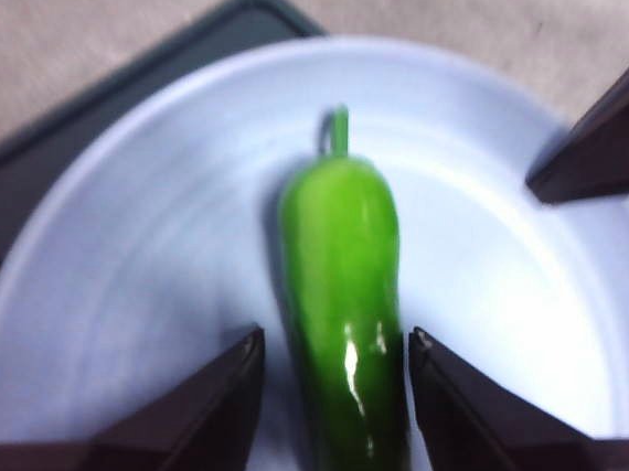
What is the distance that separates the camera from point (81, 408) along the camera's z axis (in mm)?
132

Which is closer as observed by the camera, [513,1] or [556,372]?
[556,372]

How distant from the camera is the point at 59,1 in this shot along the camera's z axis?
1.151 ft

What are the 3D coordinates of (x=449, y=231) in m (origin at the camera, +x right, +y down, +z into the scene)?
(0.048, -0.002, 0.178)

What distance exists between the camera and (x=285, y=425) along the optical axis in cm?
14.1

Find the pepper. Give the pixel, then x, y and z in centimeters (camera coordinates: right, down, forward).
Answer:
[341,266], at (0.7, 0.8, 12.3)

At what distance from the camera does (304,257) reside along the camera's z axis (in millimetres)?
127

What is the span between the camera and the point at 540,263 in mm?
179

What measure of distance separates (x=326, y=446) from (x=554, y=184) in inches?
3.94

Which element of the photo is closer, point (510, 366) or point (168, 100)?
point (168, 100)

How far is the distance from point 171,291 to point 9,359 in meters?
0.043

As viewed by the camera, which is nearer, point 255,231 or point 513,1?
point 255,231

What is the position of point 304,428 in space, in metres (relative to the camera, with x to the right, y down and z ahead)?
(-0.003, 0.055, 0.141)

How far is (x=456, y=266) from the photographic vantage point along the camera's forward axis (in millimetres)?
174

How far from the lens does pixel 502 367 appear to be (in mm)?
165

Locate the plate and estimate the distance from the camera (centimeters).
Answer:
[507, 289], 17.5 centimeters

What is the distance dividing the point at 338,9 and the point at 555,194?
10.89 inches

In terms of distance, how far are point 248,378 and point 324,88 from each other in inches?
3.73

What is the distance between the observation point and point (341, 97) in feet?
0.540
